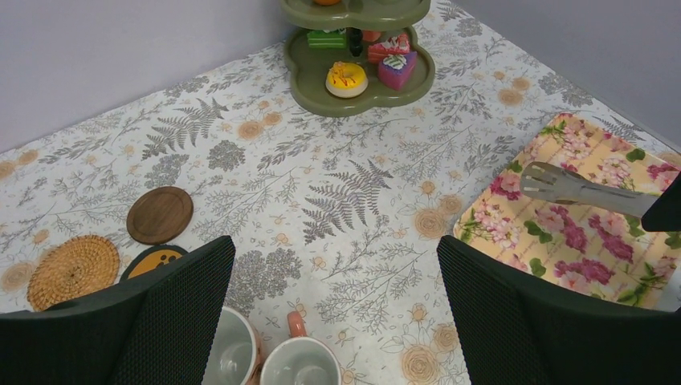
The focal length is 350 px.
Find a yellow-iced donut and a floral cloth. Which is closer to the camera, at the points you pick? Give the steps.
Yellow-iced donut: at (346, 76), depth ≈ 56.2 cm
Floral cloth: at (336, 194), depth ≈ 48.2 cm
Comparison: 48.2 < 56.2
Closer to the camera: floral cloth
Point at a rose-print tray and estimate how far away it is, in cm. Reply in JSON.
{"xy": [577, 245], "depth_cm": 42.4}
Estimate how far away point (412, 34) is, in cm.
64.2
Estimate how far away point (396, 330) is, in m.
0.385
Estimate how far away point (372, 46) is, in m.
0.595
